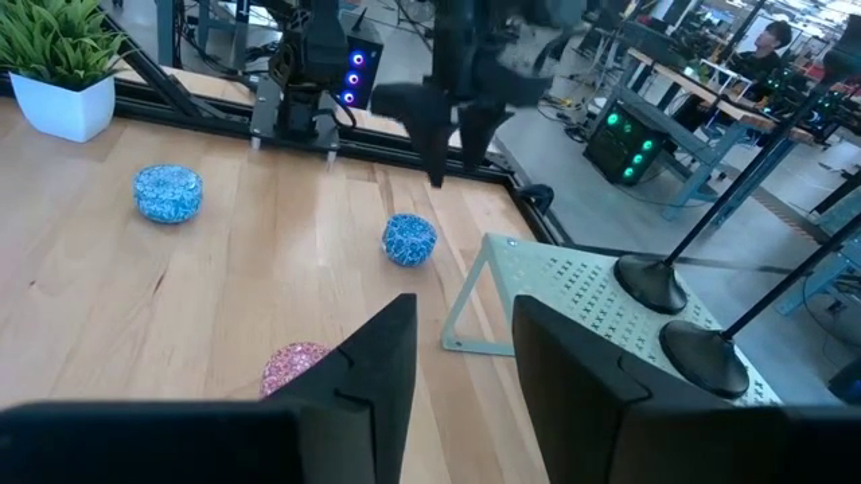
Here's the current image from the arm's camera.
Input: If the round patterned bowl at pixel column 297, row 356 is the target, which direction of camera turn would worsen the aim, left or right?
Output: right
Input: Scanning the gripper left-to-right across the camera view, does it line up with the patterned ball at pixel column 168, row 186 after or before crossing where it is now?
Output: before
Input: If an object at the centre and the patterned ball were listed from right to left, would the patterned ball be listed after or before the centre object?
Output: after
